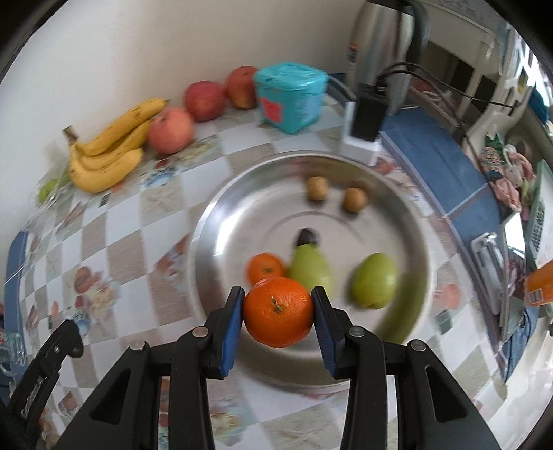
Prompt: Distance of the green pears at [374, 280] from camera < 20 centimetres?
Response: yep

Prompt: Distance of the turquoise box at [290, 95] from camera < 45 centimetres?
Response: yep

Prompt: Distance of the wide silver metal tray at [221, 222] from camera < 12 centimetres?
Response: nope

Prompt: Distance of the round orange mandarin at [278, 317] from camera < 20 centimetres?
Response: yep

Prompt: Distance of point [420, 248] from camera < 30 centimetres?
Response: yep

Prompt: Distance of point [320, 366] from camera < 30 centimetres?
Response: yep

